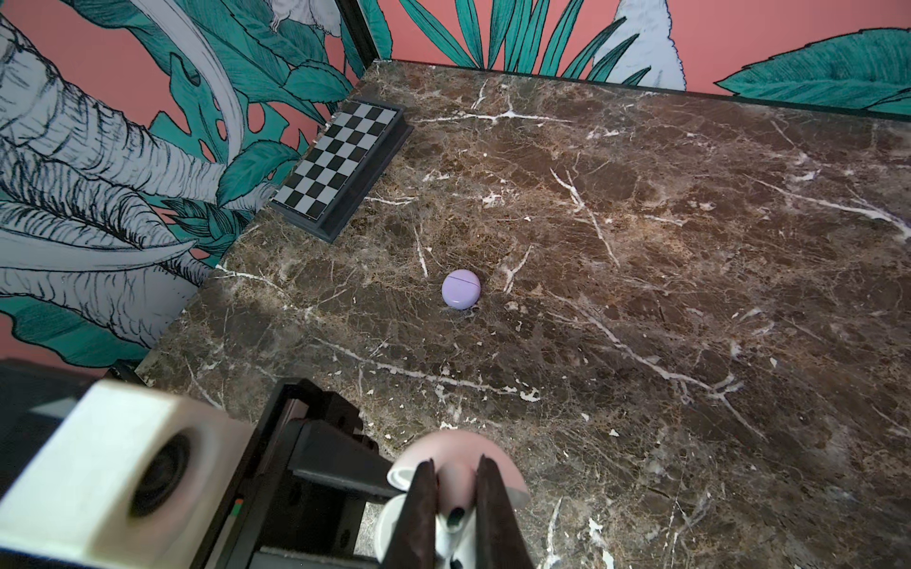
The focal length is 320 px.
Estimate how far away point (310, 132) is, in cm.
67.3
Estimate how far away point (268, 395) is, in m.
0.427
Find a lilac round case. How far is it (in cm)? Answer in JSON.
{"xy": [463, 283], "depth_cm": 39.9}
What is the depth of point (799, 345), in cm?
30.8
